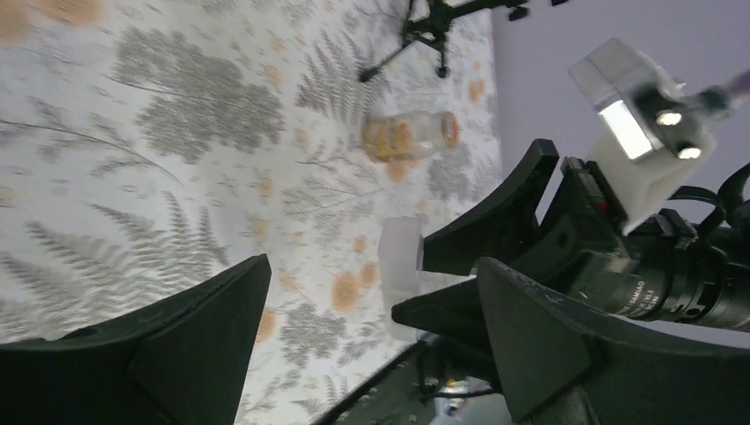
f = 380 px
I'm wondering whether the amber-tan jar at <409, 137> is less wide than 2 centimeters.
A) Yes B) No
B) No
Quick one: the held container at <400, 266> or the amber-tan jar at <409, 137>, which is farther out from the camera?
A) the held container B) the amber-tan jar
B) the amber-tan jar
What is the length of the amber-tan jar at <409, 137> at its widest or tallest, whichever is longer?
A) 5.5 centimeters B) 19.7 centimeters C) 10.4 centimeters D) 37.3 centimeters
C) 10.4 centimeters
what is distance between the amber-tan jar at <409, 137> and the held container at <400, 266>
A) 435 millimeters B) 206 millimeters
B) 206 millimeters
